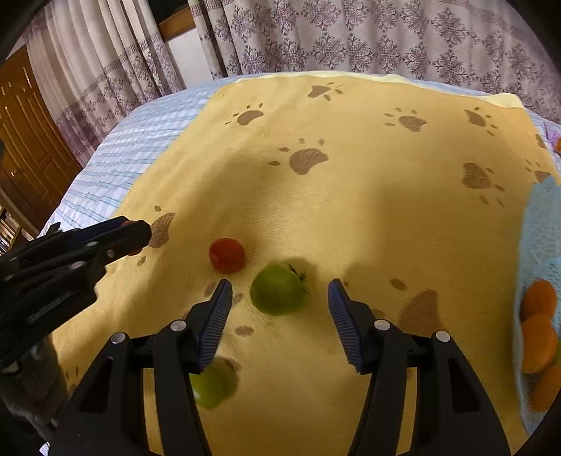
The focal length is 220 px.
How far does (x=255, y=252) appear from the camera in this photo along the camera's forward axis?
0.553 ft

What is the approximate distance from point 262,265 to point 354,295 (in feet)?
0.232

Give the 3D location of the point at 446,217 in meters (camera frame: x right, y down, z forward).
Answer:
(0.141, -0.010, 0.140)

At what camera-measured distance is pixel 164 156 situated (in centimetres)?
30.3

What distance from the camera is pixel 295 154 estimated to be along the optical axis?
0.223 m

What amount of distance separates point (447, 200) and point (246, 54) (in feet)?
2.331

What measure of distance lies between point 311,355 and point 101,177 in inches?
20.38

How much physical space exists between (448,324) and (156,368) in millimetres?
161

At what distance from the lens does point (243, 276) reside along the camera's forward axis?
6.30 inches

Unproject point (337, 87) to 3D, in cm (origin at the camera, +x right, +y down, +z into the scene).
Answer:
(9.6, -23.2, 28.7)

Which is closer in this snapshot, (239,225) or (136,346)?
(136,346)

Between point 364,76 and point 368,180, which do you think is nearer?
point 368,180

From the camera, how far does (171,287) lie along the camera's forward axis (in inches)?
6.59

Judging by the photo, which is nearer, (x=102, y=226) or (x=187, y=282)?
(x=102, y=226)

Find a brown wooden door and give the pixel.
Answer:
(25,140)

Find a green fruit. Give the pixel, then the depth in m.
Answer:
(278, 294), 0.127 m

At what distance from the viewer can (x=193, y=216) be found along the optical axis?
0.204 metres

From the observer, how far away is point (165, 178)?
25.4 cm

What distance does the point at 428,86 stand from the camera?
0.258 meters
